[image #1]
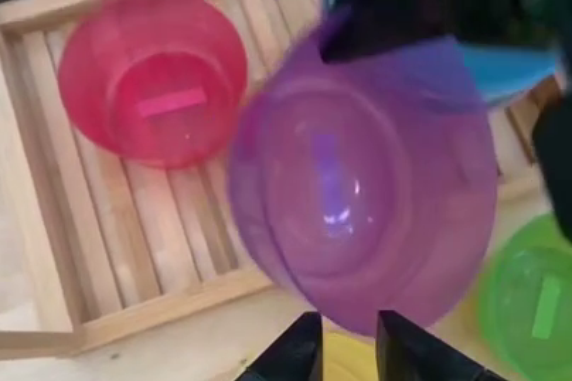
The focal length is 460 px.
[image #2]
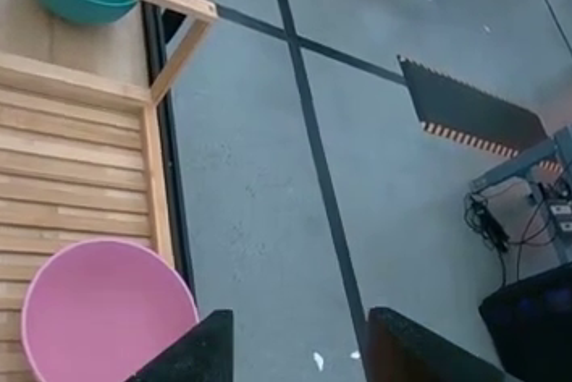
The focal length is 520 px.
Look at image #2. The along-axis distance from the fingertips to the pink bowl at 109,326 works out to 32.6 cm.
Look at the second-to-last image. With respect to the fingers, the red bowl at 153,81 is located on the left.
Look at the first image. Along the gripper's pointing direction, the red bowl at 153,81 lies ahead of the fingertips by 26.0 cm.
